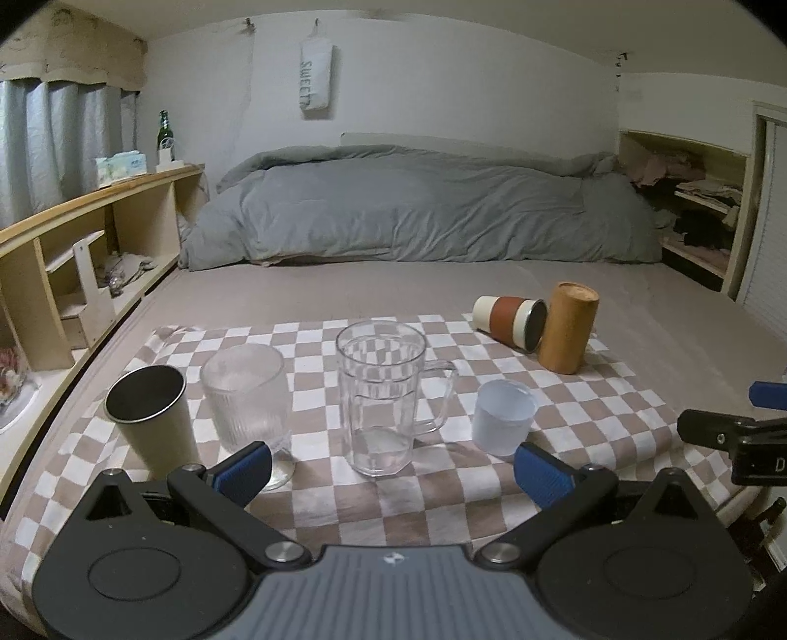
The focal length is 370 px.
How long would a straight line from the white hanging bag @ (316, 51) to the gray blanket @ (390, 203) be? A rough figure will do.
Approximately 69 cm

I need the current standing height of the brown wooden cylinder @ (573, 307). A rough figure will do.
Approximately 12 cm

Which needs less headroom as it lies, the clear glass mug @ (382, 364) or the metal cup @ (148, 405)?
The metal cup

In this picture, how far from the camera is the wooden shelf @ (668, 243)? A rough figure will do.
Approximately 129 cm

